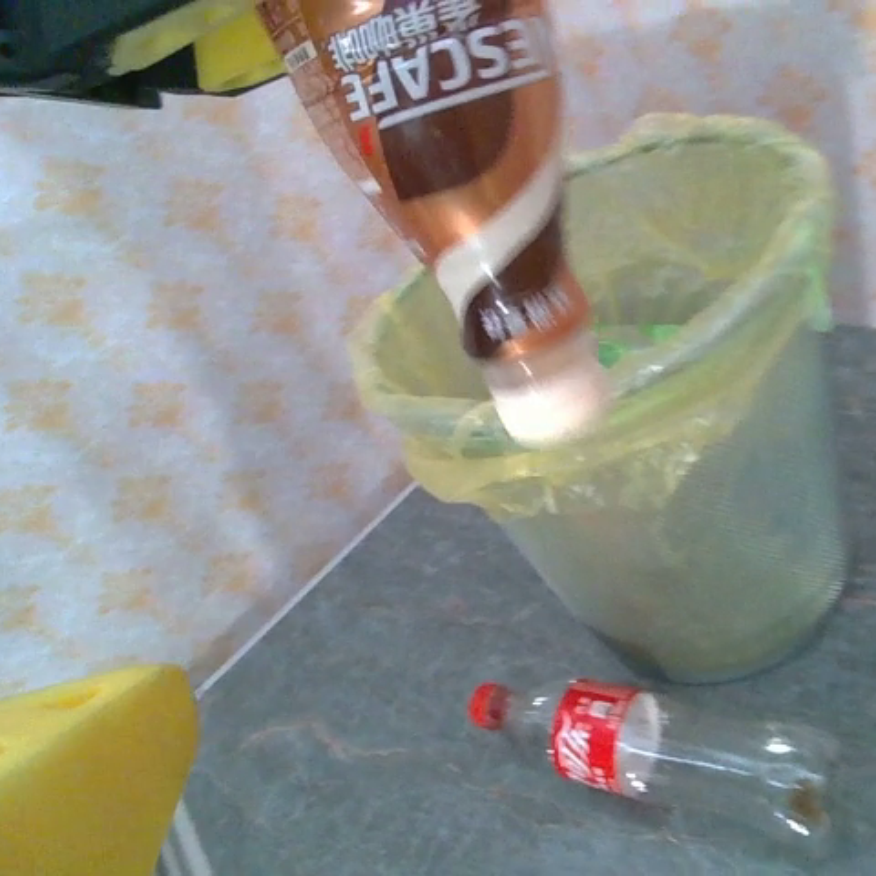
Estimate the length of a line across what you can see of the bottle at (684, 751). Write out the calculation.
Actual size ≈ 23.1 cm
Opposite edges: (480, 686), (826, 797)
Size in pixels = √((826 − 480)² + (797 − 686)²) = 363 px
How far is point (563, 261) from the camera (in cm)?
18.7
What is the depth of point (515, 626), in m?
0.586
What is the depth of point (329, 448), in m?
0.797
